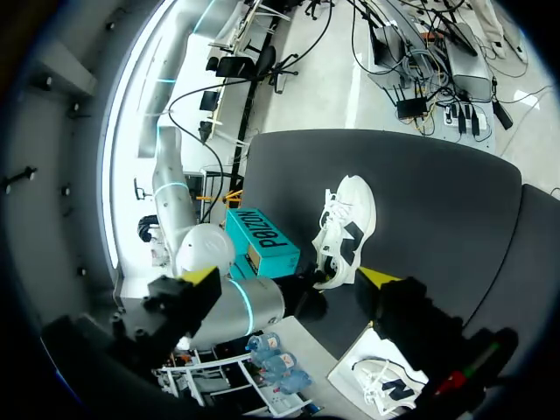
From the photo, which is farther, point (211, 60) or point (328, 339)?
point (211, 60)

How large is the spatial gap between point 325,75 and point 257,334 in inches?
143.58

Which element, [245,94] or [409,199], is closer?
[409,199]

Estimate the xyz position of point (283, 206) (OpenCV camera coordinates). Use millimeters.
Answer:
(-4, 6, 745)

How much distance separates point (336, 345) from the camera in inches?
18.03

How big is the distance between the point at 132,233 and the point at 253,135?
2871 mm

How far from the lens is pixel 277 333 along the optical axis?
6.952 ft

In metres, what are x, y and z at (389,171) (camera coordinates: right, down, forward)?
(0.247, -0.079, 0.376)

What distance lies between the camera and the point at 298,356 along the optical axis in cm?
172.5

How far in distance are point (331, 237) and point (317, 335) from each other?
419mm

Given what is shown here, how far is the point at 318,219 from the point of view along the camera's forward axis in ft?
1.882

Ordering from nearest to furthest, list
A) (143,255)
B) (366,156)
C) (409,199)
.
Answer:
1. (409,199)
2. (366,156)
3. (143,255)

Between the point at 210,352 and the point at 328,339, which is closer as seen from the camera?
the point at 328,339

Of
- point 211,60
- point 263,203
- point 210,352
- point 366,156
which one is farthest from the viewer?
point 210,352

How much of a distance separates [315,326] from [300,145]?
66.9cm

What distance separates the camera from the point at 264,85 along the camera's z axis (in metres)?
2.708

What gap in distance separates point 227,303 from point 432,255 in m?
0.389

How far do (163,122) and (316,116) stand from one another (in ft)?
7.900

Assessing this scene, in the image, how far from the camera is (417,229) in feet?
1.030

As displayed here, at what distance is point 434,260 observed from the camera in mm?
273

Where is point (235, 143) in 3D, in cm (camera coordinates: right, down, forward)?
(-89.4, -114.0, 320.1)

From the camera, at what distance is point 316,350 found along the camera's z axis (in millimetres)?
1509

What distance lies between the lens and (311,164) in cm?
60.7
